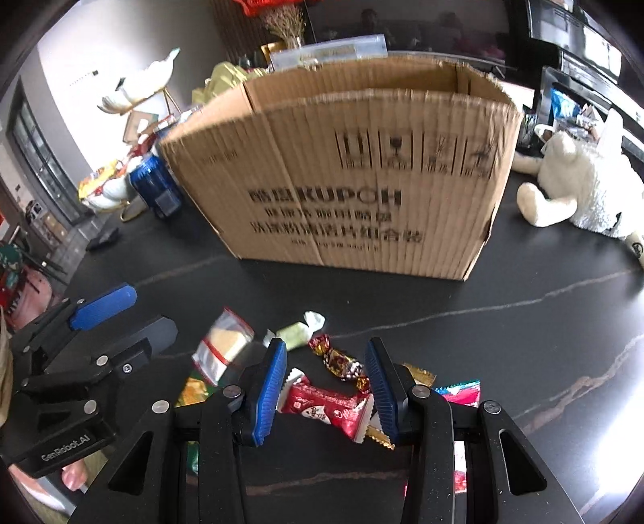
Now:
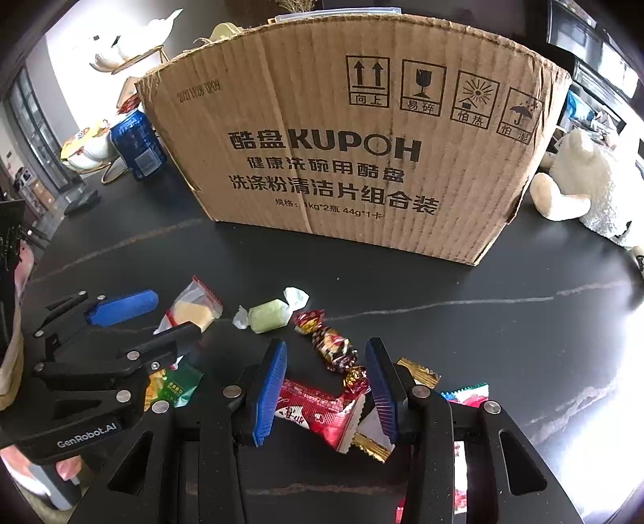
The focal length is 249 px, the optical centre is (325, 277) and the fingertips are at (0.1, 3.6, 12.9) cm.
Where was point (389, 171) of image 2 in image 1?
[380, 214]
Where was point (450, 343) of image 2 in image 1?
[444, 348]
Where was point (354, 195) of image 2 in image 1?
[355, 234]
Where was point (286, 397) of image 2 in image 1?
[311, 399]
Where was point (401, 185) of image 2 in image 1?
[390, 224]
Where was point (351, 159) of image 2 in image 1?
[348, 208]
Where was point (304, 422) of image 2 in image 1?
[326, 418]
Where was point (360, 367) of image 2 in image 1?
[365, 376]
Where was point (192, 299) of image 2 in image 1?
[226, 326]
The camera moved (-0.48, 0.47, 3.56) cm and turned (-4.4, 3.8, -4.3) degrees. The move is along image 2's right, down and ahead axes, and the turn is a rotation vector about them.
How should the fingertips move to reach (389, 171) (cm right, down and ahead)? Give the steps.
Match in image 1: (380, 214)
Lens distortion: too large to triangulate
Estimated depth ≈ 11.5 cm
Right of the camera ≈ 3.2 cm
Down from the camera ≈ -5.4 cm
From the fingertips = (right, down, depth) − fingertips = (3.2, -5.4, 11.5) − (0.1, 3.6, 12.9) = (3.1, -9.0, -1.4) cm
Is that point where the fingertips would close? no
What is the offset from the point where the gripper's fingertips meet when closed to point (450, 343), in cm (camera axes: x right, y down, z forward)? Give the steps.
Match in image 1: (444, 348)
Lens distortion: large, but it has little effect on this depth
Without the rotation = (444, 348) rotated by (4.4, -3.8, 4.3) degrees = (418, 334)
Disparity in x = 418 − 450 = -32 px
Pixels from centre = 418 − 325 = 93 px
Depth = (focal length × move right − pixels from centre × move ahead) / disparity = (249 × (-0.48) − 93 × 3.56) / (-32) = (-119.52 − 331.08) / (-32) = -450.6 / (-32) = 14.1 cm
Right of the camera ≈ 8.0 cm
Down from the camera ≈ 4.2 cm
From the fingertips = (right, down, depth) − fingertips = (8.0, 4.2, 14.1) − (0.1, 3.6, 12.9) = (7.9, 0.6, 1.2) cm
Is that point where the fingertips would close? no
